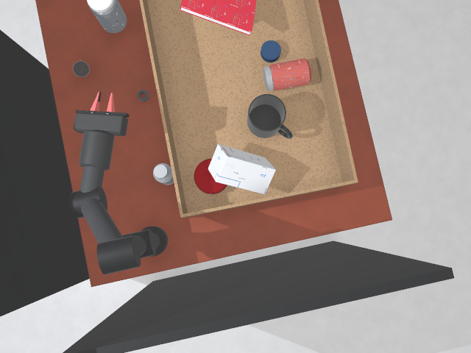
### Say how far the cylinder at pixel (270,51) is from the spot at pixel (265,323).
~1.24 meters

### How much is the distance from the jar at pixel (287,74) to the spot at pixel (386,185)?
~1.10 meters

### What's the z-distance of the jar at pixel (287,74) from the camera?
~1.18 meters

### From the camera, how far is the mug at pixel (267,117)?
~1.24 meters

